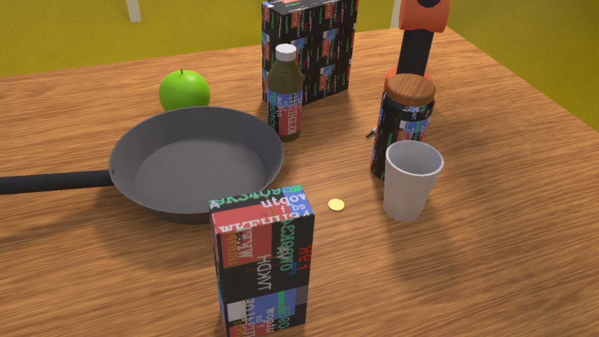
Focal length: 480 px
Question: which is deeper the coin seen at (335, 204) or the box seen at (262, 259)
Answer: The coin.

Question: What distance is the bottle seen at (285, 94) from the camera at (centimeters)? No need to be exact. Write numbers in words.
Answer: Seventy-one centimetres.

Question: How far away from the viewer does the pan seen at (178, 163) sit (centimeters)? No need to be exact. Write numbers in words.
Answer: Seventy-one centimetres.

